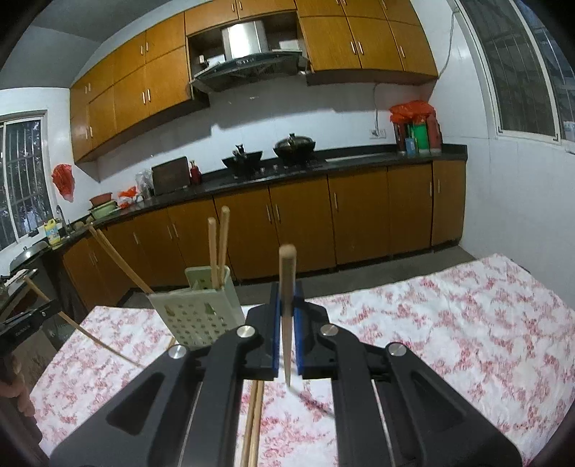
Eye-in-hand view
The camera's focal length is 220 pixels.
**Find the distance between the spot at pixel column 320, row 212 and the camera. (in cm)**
144.8

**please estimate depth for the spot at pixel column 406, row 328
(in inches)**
12.4

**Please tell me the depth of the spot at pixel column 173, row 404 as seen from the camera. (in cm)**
4.1

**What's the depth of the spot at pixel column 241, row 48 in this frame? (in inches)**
49.0

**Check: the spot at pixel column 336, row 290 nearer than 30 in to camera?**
No.

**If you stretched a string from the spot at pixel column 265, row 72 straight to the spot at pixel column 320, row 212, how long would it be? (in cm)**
122.1

